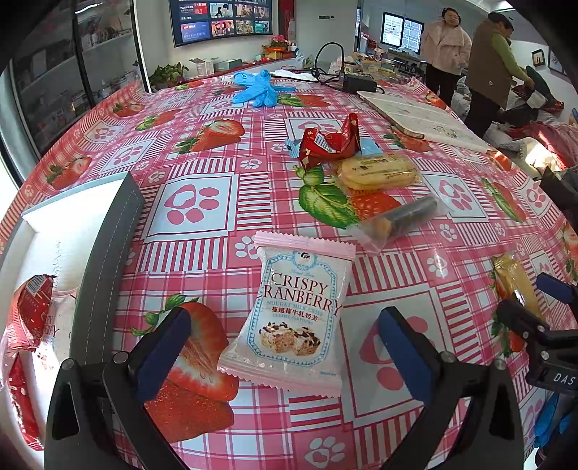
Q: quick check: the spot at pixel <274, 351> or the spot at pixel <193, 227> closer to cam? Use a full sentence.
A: Comparing the spot at pixel <274, 351> and the spot at pixel <193, 227>, the smaller distance from the camera belongs to the spot at pixel <274, 351>.
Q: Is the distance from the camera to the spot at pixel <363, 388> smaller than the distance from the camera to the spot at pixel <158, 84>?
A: yes
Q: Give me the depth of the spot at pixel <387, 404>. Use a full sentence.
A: The image puts the spot at pixel <387, 404> at a depth of 84 millimetres.
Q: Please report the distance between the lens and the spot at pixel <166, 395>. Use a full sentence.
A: The spot at pixel <166, 395> has a depth from the camera of 85 millimetres.
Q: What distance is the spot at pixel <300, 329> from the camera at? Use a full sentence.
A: From the viewpoint of this photo, the spot at pixel <300, 329> is 91 millimetres away.
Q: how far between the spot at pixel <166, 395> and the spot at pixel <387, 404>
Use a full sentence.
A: The direct distance between the spot at pixel <166, 395> and the spot at pixel <387, 404> works out to 114 millimetres.
